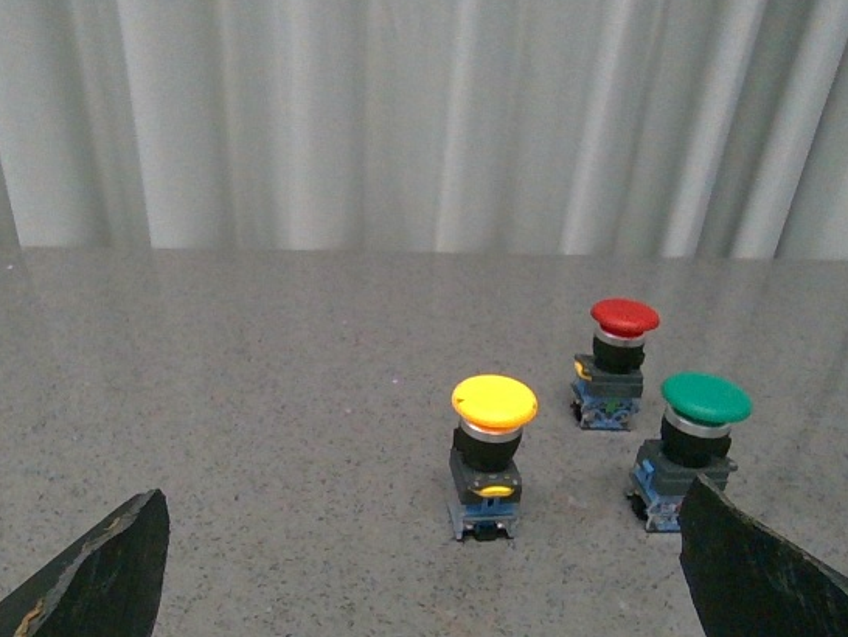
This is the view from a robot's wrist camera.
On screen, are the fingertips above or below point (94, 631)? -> above
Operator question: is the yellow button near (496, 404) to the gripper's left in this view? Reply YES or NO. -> NO
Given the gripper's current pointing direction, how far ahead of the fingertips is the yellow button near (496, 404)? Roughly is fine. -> 16 cm
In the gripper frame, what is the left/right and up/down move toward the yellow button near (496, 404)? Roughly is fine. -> 5 cm right / 8 cm down
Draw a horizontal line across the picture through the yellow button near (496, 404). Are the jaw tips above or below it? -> below
